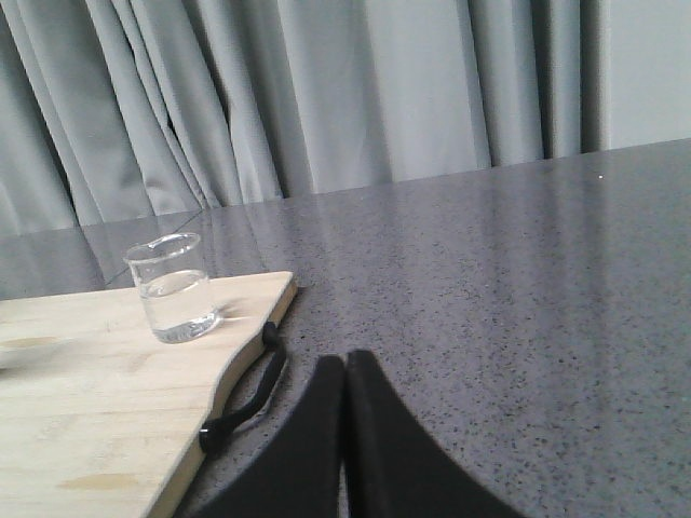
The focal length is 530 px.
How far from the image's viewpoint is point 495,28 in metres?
0.662

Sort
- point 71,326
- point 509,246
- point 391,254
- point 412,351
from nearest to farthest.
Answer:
1. point 412,351
2. point 71,326
3. point 509,246
4. point 391,254

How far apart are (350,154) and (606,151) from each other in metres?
0.332

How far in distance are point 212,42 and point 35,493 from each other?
61.3 cm

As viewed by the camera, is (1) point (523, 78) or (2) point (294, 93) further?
(2) point (294, 93)

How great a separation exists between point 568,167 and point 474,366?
436 millimetres

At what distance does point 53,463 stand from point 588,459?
0.238 meters

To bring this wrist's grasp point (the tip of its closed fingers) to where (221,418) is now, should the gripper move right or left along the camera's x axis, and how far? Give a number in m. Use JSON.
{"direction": "left", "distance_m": 0.065}

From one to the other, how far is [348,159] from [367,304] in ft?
1.275

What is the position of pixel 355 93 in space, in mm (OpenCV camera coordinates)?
(8, -208, 713)

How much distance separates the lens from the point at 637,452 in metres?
0.218

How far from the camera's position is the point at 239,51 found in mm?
706

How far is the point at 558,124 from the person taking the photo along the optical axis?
69.0 centimetres

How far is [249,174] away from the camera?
762mm

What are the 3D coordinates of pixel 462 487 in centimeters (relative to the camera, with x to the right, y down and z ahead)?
(1.4, 3.0, 6.7)

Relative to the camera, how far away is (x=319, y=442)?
0.079 m

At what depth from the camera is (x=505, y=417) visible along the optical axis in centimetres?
25.1

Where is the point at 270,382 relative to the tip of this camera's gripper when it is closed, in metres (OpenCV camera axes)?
(-0.045, 0.044, 0.181)

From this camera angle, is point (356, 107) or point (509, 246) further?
point (356, 107)

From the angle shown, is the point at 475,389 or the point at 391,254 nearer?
the point at 475,389

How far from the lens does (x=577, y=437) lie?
231 mm

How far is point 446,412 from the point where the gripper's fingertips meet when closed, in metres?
0.159

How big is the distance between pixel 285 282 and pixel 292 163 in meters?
0.386

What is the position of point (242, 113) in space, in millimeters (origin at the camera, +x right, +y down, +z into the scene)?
(-147, -183, 727)

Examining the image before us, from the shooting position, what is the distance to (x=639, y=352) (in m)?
0.280

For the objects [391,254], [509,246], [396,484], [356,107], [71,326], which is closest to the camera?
[396,484]

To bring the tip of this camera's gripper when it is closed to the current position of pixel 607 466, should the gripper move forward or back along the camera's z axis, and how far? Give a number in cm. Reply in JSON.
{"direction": "forward", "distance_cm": 9.7}
